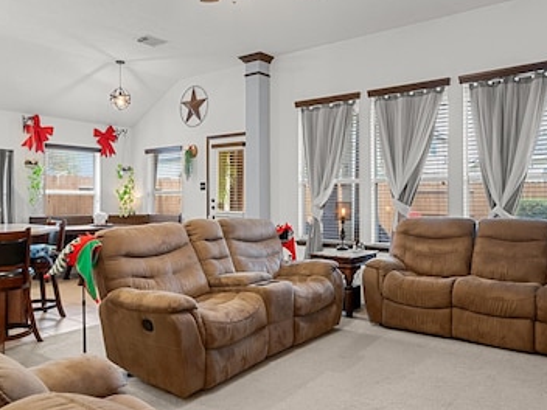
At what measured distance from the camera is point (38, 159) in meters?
7.61

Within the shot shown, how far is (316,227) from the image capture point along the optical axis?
5.65m

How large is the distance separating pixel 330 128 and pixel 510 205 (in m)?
2.33

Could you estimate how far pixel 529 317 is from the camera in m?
3.56

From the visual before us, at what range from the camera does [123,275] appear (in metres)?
3.22

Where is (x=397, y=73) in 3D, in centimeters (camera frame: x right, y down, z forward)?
(144, -153, 535)

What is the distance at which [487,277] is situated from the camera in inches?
159

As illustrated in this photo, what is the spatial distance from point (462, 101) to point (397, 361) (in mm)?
2885

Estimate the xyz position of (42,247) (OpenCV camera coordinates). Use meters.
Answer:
(-2.15, 0.40, 4.47)

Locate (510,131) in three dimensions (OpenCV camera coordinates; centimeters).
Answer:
(234, -73, 451)

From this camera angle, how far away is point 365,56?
559 cm

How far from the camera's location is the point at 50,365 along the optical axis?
167 centimetres

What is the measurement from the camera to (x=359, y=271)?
5400mm

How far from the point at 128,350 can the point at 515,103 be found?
411 centimetres

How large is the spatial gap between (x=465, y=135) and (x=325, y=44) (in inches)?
84.6

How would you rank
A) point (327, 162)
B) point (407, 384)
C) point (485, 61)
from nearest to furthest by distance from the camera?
point (407, 384), point (485, 61), point (327, 162)

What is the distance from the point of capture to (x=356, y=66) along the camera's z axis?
18.6 feet

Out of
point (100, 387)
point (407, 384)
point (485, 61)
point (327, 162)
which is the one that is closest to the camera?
point (100, 387)

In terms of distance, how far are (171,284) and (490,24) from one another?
13.3 feet

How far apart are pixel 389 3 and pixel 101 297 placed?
3890 millimetres

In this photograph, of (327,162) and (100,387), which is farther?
(327,162)

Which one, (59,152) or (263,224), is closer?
(263,224)
